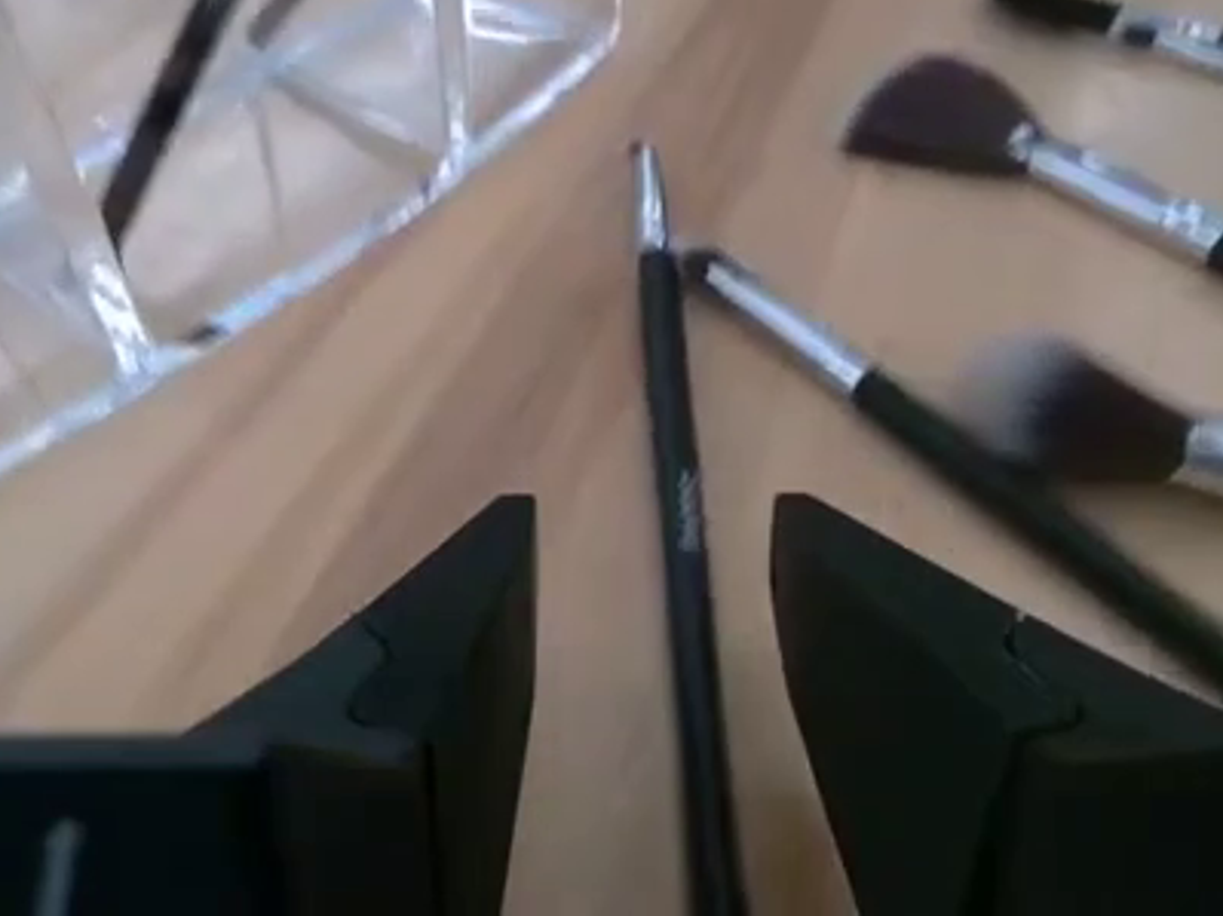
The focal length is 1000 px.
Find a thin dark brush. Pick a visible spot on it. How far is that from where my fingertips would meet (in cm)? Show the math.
Where the fingertips would meet: pixel (661, 548), depth ≈ 11.0 cm
Thin dark brush: pixel (939, 117), depth ≈ 18.9 cm
Forward = object depth - fingertip depth = 18.9 - 11.0 = 7.9 cm
Right of the fingertips ≈ 6.0 cm
Down from the fingertips ≈ -6.8 cm
Distance = √(forward² + right² + down²) = √(7.9² + 6.0² + (-6.8)²) = 12.0 cm
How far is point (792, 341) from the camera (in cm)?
14.9
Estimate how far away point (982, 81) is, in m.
0.20
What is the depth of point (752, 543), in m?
0.13
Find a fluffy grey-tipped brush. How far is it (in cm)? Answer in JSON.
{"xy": [1055, 408], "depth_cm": 12.9}
